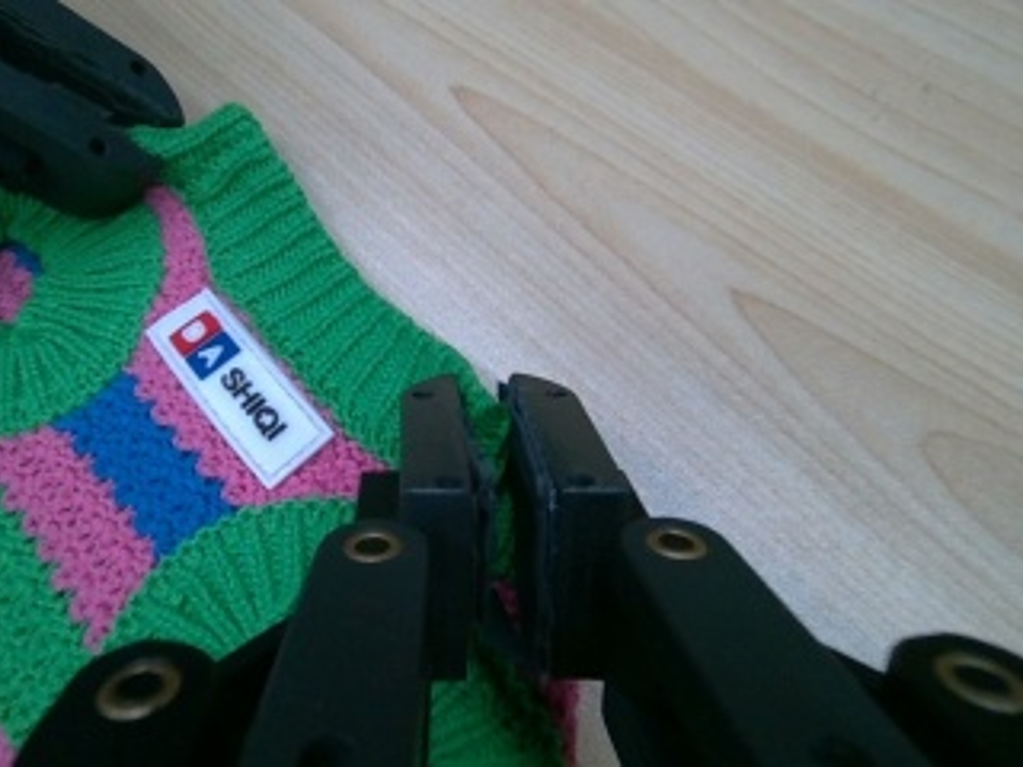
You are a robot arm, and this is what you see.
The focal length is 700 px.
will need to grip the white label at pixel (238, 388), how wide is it about 13 mm
